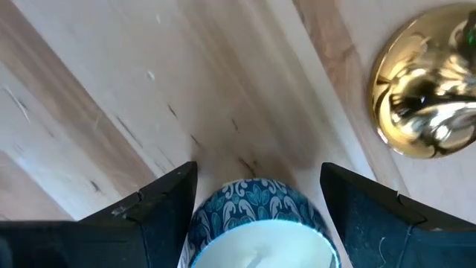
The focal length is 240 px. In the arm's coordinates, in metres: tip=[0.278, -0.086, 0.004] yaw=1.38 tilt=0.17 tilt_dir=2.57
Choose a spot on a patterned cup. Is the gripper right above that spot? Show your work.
Patterned cup: at (259, 222)
Spot straight below the gripper: (261, 178)
Offset right in the picture ~ -0.004 m
Offset up in the picture ~ -0.004 m
Picture right, in the arm's axes = (cos(yaw), sin(yaw)) = (cos(1.38), sin(1.38)) = (0.190, 0.982)
Picture up, in the arm's axes = (-sin(yaw), cos(yaw)) = (-0.982, 0.190)
Move = offset right * picture right + offset up * picture up = -0.004 * (0.190, 0.982) + (-0.004) * (-0.982, 0.190) = (0.003, -0.005) m
Target = tip + move = (0.278, -0.086) + (0.003, -0.005) = (0.281, -0.091) m
Length of the move = sqrt(0.003**2 + (-0.005)**2) = 0.006 m
Lined up (within 0.02 m)? 0.006 < 0.02, so yes
